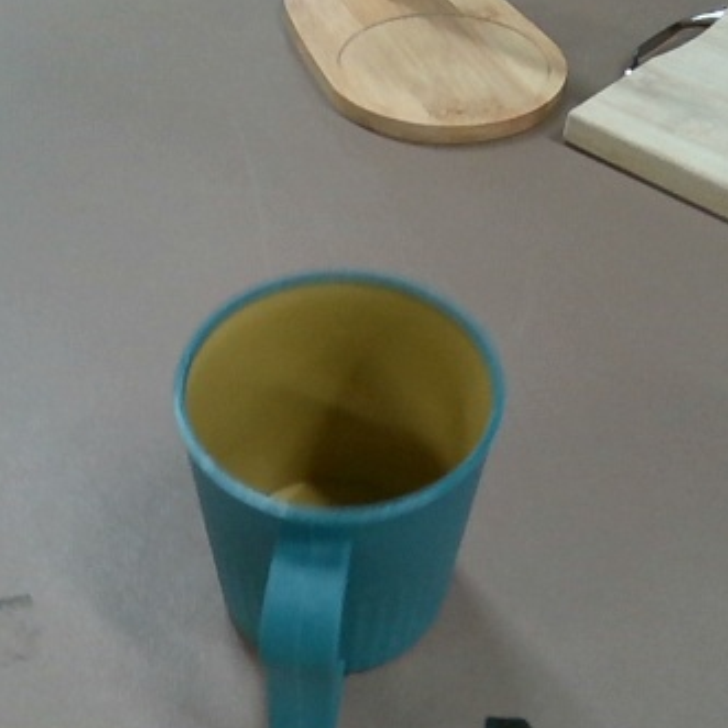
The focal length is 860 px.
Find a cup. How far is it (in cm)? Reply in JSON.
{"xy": [339, 392], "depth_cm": 26.6}
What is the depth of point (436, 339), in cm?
23.7
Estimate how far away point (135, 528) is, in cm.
30.5
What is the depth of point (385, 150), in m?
0.448
